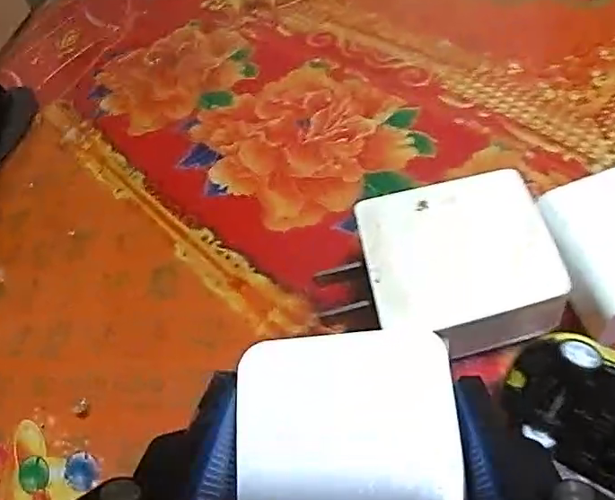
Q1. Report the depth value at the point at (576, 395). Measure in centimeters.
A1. 12 cm.

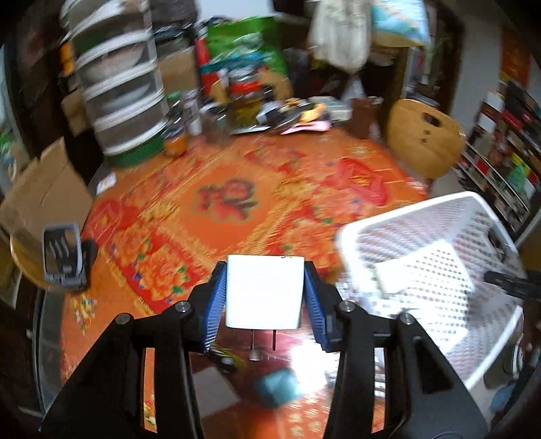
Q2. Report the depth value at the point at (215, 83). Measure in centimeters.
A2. 93 cm.

